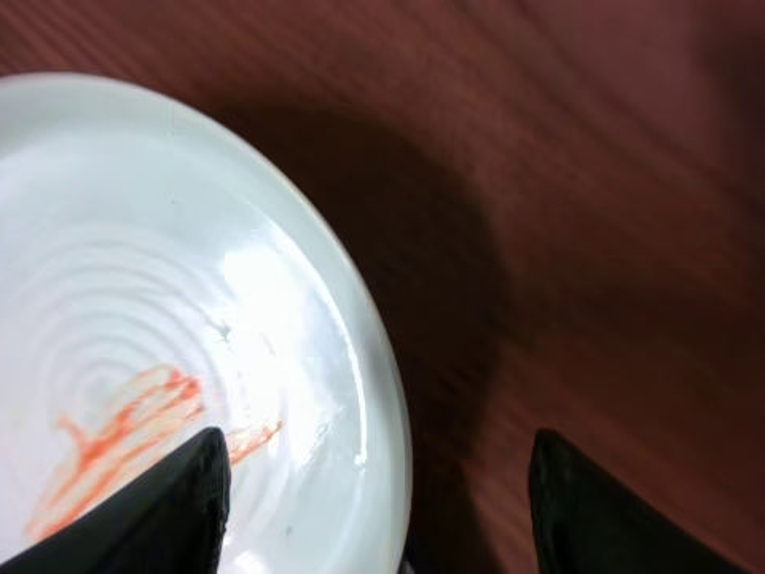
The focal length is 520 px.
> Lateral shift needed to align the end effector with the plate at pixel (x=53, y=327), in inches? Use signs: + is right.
-4.1
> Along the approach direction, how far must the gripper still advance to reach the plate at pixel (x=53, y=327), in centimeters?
7.5
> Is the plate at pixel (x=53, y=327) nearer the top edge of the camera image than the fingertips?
yes
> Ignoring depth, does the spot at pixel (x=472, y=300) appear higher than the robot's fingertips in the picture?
yes
